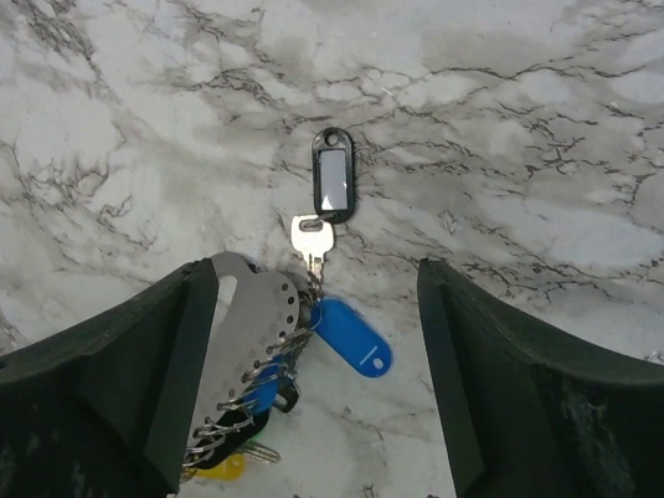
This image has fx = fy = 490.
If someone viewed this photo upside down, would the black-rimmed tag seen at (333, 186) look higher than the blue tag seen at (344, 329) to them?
no
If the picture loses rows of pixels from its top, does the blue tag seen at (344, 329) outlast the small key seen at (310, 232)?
yes
